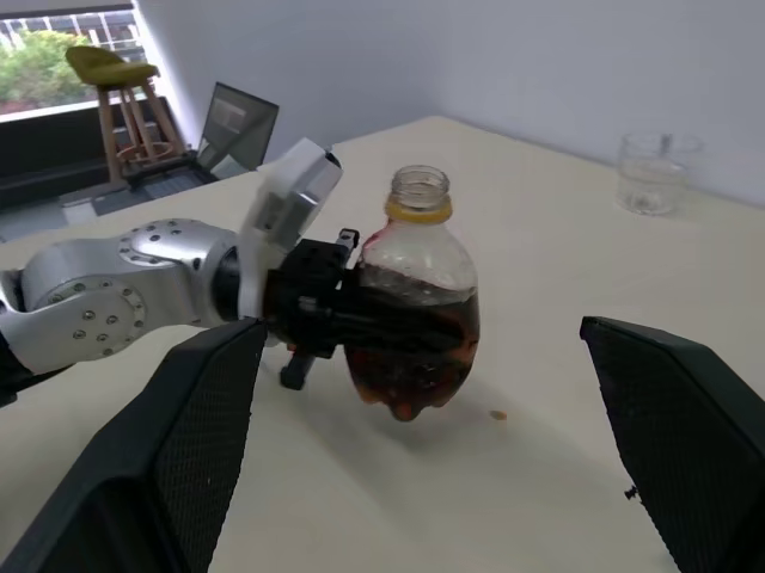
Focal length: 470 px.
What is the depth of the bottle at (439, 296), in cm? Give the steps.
Actual span ≈ 5.6 cm
Endpoints: (371, 288), (478, 301)
Span in the image = √((478 − 371)² + (301 − 288)²) = 108 px
Distance from the camera = focal length × actual span ÷ span in the image = 470 × 5.6 ÷ 108 = 24.4 cm
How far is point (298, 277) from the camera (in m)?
0.245
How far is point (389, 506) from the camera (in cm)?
27.7
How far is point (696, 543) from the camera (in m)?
0.068
